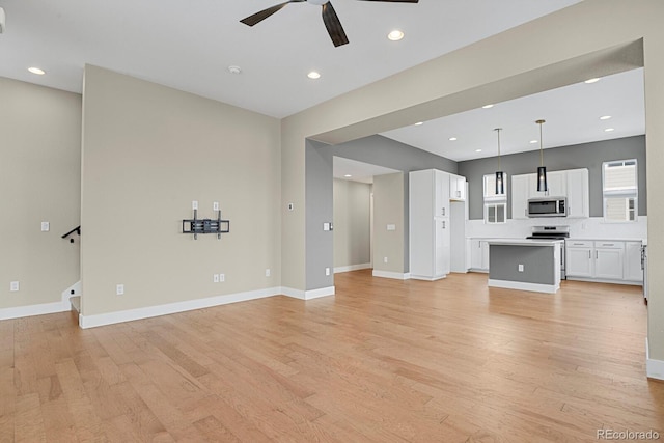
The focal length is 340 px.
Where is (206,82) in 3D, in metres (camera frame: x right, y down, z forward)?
(-1.63, -1.82, 4.43)

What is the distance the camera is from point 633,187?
7016 mm

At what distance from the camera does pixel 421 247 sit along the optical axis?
7.56m

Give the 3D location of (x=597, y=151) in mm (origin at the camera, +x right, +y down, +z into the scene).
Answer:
(5789, -1518, 7398)

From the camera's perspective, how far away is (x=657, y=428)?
188 centimetres

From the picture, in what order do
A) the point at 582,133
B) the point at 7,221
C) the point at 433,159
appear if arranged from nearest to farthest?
the point at 7,221 < the point at 582,133 < the point at 433,159

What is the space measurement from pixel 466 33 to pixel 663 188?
2.11 meters

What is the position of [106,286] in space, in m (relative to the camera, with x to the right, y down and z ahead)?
(-2.67, 0.77, 4.01)

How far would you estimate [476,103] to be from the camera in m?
3.89

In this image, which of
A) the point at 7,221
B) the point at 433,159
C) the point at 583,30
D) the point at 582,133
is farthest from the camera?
the point at 433,159

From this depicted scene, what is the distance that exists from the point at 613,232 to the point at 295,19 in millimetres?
7824

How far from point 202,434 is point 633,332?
14.2ft

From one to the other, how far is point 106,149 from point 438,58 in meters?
4.00

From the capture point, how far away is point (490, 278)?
6.55m

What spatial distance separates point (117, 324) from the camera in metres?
4.01

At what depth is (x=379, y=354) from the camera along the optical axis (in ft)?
9.96

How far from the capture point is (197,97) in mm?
4863

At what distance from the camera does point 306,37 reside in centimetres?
341

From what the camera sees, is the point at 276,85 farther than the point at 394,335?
Yes

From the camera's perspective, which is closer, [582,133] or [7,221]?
[7,221]

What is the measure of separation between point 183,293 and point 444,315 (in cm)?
353

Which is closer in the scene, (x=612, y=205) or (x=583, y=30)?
(x=583, y=30)

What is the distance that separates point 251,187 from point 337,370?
3.55m
